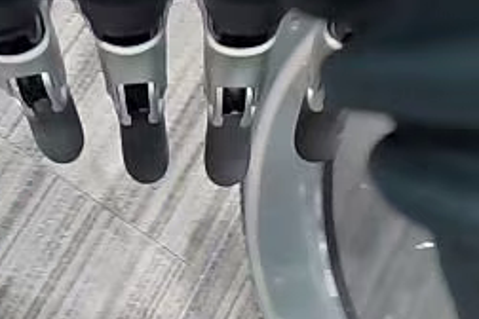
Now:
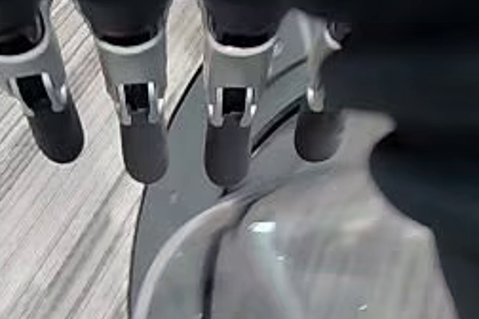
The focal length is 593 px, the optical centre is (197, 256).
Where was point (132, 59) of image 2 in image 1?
on the gripper
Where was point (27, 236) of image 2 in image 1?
hidden
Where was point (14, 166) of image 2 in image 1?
hidden
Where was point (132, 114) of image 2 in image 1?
on the gripper
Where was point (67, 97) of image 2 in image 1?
on the gripper
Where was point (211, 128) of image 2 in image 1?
on the gripper
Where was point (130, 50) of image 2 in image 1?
on the gripper
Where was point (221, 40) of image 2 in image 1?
on the gripper
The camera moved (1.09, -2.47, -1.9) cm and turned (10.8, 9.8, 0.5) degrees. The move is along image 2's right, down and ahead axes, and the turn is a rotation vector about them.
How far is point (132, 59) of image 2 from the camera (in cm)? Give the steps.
In image 1: it moves with the camera, so can't triangulate
Depth ≈ 14.1 cm
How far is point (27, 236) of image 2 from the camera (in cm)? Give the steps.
In image 1: hidden, so can't triangulate
Depth ≈ 67.5 cm
